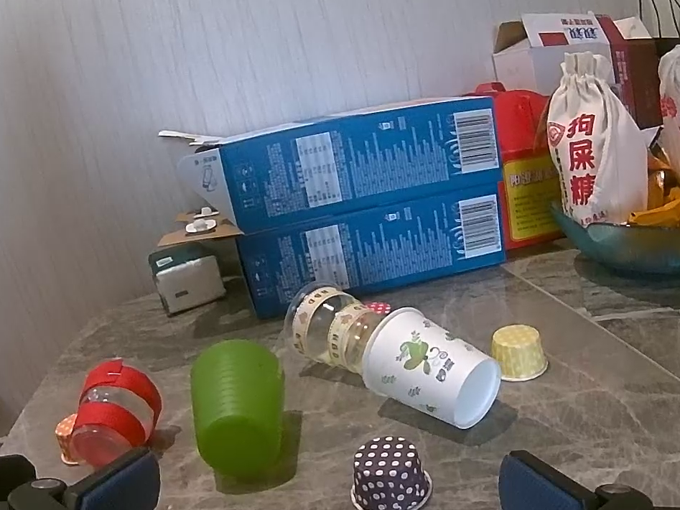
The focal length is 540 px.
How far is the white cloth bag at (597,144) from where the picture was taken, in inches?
18.1 in
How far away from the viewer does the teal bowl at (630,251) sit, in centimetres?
44.7 cm
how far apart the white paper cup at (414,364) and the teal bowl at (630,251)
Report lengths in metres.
0.272 m
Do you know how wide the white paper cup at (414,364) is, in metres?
0.054 m
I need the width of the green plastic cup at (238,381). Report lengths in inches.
2.4 in
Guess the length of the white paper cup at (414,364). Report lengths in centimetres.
9.3 cm
